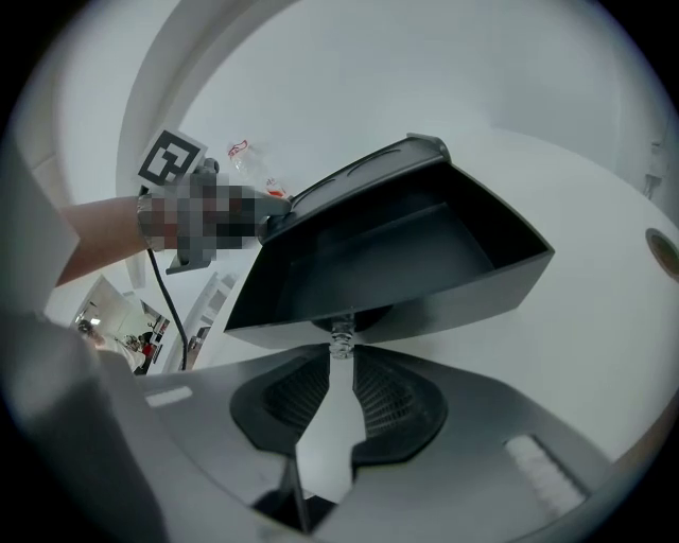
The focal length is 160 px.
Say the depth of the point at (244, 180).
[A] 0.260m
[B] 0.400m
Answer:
[B] 0.400m
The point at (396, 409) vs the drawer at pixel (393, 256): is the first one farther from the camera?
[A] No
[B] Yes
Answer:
[A] No
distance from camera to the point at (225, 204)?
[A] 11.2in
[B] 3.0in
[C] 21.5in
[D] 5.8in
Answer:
[D] 5.8in
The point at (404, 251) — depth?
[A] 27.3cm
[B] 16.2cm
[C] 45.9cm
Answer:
[B] 16.2cm
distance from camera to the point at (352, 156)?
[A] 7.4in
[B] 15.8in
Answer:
[B] 15.8in
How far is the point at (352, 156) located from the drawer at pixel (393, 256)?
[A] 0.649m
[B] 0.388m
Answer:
[B] 0.388m
